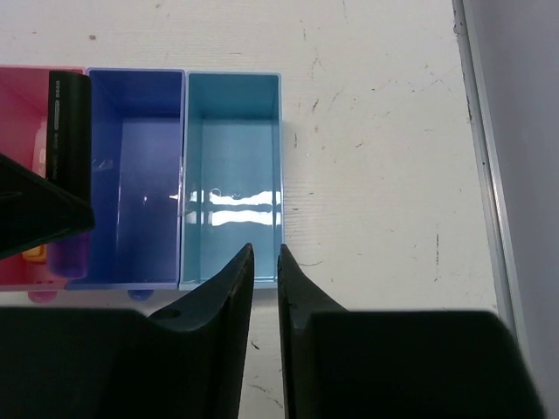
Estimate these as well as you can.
Prompt: left or right of the jaws: the light blue bin at [231, 131]
Response: Left.

Prompt: How far must you still advance to be level with the light blue bin at [231, 131], in cm?
Response: 18.8 centimeters.

